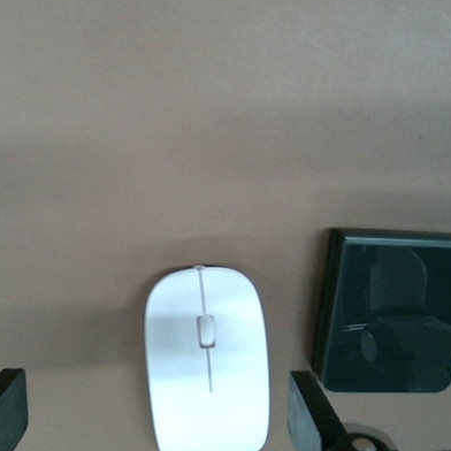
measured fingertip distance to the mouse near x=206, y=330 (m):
0.047
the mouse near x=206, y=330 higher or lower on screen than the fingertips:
higher
